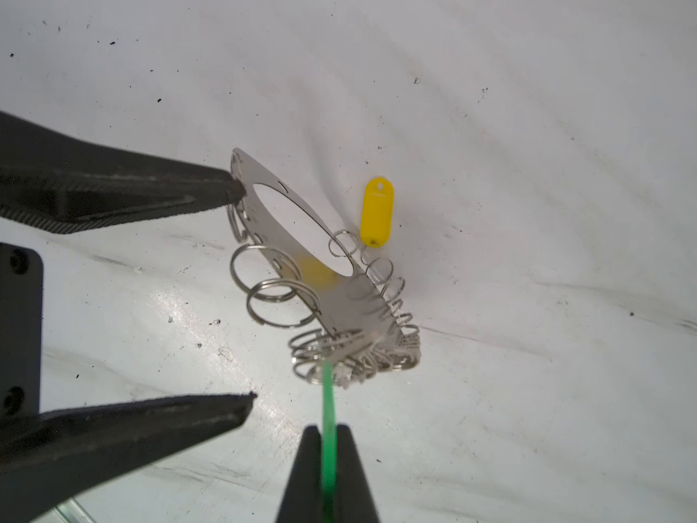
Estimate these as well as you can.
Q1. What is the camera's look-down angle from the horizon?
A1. Roughly 85°.

